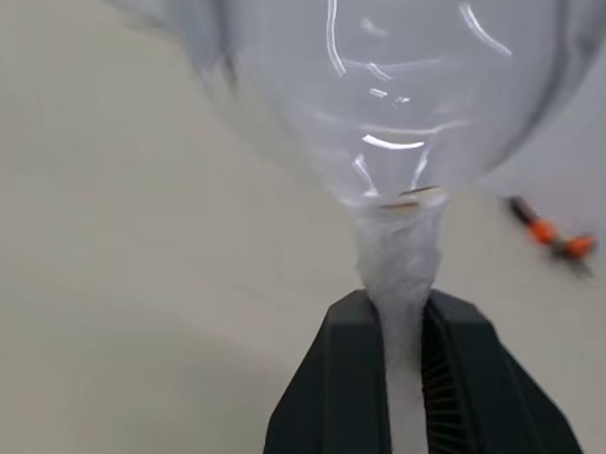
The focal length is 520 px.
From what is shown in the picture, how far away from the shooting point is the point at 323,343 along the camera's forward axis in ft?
0.25

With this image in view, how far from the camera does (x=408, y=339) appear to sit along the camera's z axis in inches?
3.41

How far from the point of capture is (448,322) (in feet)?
0.25

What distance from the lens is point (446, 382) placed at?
0.234 ft

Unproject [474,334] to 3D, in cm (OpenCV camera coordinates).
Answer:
(2.5, 1.6, 7.4)

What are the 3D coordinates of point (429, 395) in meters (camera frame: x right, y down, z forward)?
(0.020, 0.027, 0.081)

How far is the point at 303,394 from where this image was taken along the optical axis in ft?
0.22

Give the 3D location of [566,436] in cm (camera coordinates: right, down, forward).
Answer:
(3.3, 2.7, 6.1)

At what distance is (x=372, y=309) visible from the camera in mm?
83

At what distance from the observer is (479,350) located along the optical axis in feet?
0.23

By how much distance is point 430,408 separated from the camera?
0.08 metres

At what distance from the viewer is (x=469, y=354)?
7.0 cm
